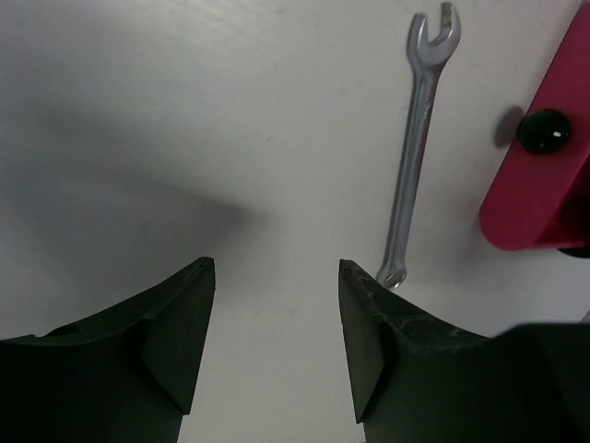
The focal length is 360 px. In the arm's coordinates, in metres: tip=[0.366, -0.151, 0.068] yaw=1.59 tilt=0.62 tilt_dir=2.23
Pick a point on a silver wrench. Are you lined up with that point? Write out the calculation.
Silver wrench: pixel (429, 57)
Going straight down, the gripper lands at: (230, 214)
Offset right in the picture ~ 0.116 m
Offset up in the picture ~ 0.070 m
Picture right, in the arm's axes = (cos(yaw), sin(yaw)) = (cos(1.59), sin(1.59)) = (-0.019, 1.000)
Picture up, in the arm's axes = (-sin(yaw), cos(yaw)) = (-1.000, -0.019)
Move = offset right * picture right + offset up * picture up = 0.116 * (-0.019, 1.000) + 0.070 * (-1.000, -0.019) = (-0.072, 0.115) m
Goal = tip + move = (0.366, -0.151) + (-0.072, 0.115) = (0.294, -0.036) m
Distance to move = sqrt((-0.072)**2 + 0.115**2) = 0.136 m
Lined up (within 0.02 m)? 0.136 >= 0.02, so no
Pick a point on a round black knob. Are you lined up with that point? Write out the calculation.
Round black knob: pixel (544, 131)
Going straight down, the gripper lands at: (230, 214)
Offset right in the picture ~ 0.200 m
Offset up in the picture ~ 0.025 m
Picture right, in the arm's axes = (cos(yaw), sin(yaw)) = (cos(1.59), sin(1.59)) = (-0.019, 1.000)
Picture up, in the arm's axes = (-sin(yaw), cos(yaw)) = (-1.000, -0.019)
Move = offset right * picture right + offset up * picture up = 0.200 * (-0.019, 1.000) + 0.025 * (-1.000, -0.019) = (-0.029, 0.200) m
Goal = tip + move = (0.366, -0.151) + (-0.029, 0.200) = (0.337, 0.049) m
Distance to move = sqrt((-0.029)**2 + 0.200**2) = 0.202 m
Lined up (within 0.02 m)? 0.202 >= 0.02, so no
